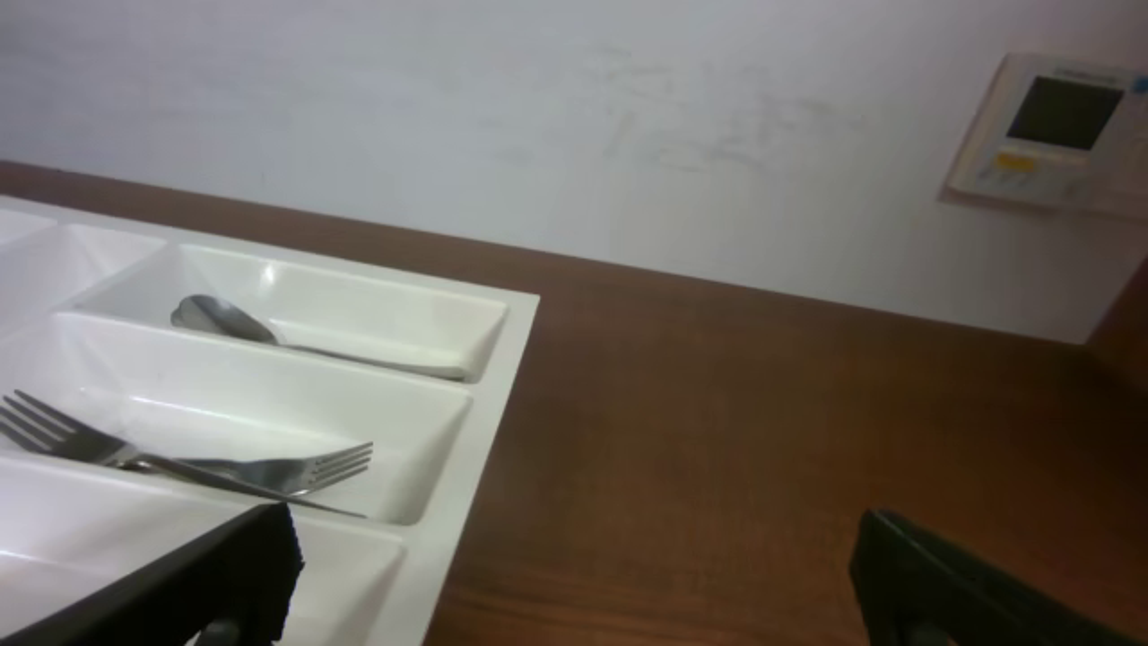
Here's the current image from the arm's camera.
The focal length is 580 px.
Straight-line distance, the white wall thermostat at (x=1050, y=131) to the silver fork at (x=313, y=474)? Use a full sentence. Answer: Going straight from the white wall thermostat at (x=1050, y=131) to the silver fork at (x=313, y=474) covers 0.665 m.
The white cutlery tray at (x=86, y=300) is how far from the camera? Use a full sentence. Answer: The white cutlery tray at (x=86, y=300) sits 0.342 m from the camera.
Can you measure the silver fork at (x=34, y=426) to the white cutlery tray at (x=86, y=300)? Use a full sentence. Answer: As the crow flies, the silver fork at (x=34, y=426) to the white cutlery tray at (x=86, y=300) is 0.082 m.
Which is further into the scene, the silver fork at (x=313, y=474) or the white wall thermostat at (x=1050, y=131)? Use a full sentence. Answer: Of the silver fork at (x=313, y=474) and the white wall thermostat at (x=1050, y=131), the more distant from the viewpoint is the white wall thermostat.
